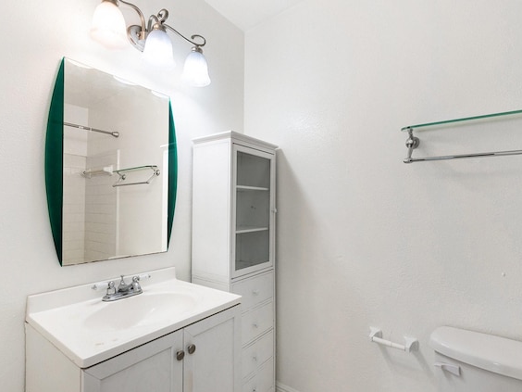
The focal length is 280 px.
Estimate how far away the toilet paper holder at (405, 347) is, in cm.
129.2
